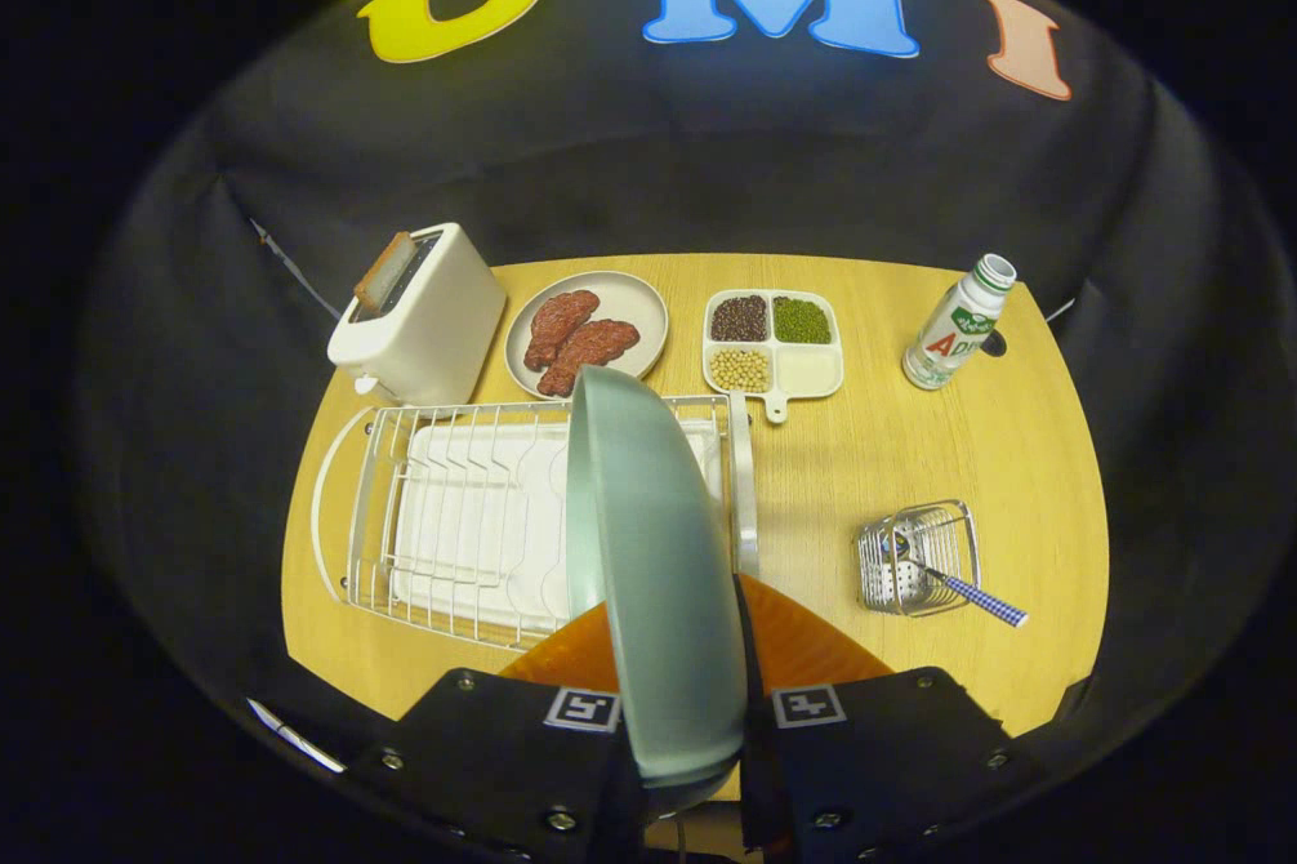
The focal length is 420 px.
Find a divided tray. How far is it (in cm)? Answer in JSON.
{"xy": [770, 342], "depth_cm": 46.6}
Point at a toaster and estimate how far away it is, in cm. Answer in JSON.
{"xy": [422, 312], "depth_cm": 34.4}
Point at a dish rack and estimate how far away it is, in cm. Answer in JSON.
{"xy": [444, 516], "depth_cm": 38.2}
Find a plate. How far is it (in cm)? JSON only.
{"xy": [650, 569], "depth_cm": 7.9}
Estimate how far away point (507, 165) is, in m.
0.46
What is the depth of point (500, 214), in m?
0.54
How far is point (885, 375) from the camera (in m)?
0.46
